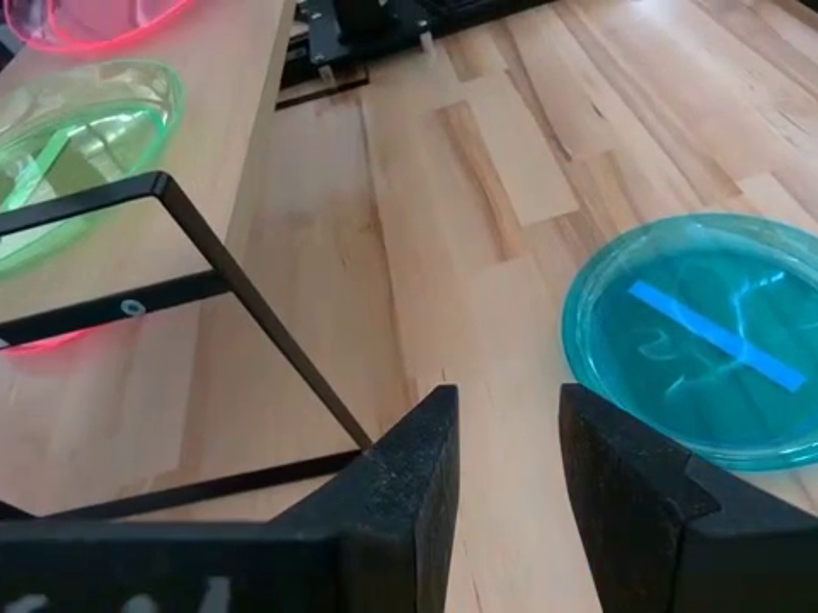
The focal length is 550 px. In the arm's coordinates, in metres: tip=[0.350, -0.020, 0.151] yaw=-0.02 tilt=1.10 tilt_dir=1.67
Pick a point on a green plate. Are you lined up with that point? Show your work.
Green plate: pixel (733, 334)
Where the gripper would land if lowered vertically: (574, 604)
Offset right in the image ~ 0.098 m
Offset up in the image ~ 0.121 m
Image right, in the arm's axes = (cos(yaw), sin(yaw)) = (cos(-0.02), sin(-0.02)) = (1.000, -0.020)
Image up, in the arm's axes = (-sin(yaw), cos(yaw)) = (0.020, 1.000)
Move = offset right * image right + offset up * image up = 0.098 * (1.000, -0.020) + 0.121 * (0.020, 1.000) = (0.100, 0.119) m
Target = tip + move = (0.350, -0.020) + (0.100, 0.119) = (0.450, 0.099) m
Length of the move = sqrt(0.100**2 + 0.119**2) = 0.155 m
Lined up (within 0.02 m)? 0.155 >= 0.02, so no
